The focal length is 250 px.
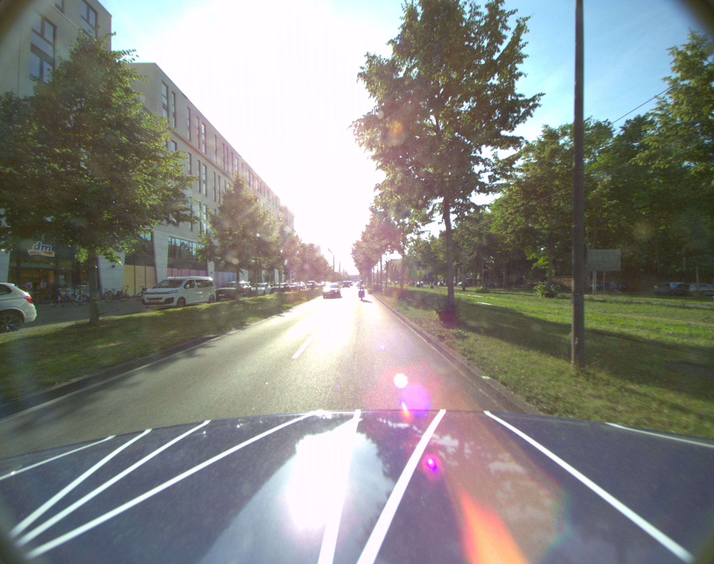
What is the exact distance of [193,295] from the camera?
52.5 feet

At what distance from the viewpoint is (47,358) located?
18.4 ft

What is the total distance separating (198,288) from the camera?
1622 centimetres

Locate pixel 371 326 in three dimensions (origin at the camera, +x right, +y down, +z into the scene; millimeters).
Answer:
(506, 1586, 9569)

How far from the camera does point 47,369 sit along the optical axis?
4925 mm

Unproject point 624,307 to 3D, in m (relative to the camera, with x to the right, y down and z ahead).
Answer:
(13.51, 1.15, 12.73)

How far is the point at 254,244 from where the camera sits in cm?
1816

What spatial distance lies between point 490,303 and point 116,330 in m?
18.1

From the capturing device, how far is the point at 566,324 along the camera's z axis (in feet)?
28.1

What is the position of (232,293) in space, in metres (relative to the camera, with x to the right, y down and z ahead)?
(-10.62, 0.71, 21.09)

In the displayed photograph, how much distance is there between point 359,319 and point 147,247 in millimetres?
8859

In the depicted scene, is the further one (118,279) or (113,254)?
(118,279)

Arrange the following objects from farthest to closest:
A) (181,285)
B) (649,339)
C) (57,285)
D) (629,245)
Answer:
(629,245) > (57,285) > (181,285) > (649,339)

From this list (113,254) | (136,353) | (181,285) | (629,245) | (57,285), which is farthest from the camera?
(629,245)

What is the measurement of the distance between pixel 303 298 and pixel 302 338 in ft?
53.3

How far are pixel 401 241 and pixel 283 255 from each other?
14111 mm

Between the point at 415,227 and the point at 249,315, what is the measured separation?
11693mm

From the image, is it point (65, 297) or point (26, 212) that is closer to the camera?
point (26, 212)

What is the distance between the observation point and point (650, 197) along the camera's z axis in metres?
24.0

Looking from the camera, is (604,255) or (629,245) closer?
(604,255)

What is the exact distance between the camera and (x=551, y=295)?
18082mm

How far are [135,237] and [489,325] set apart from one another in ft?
42.7

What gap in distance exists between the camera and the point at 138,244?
9430 millimetres
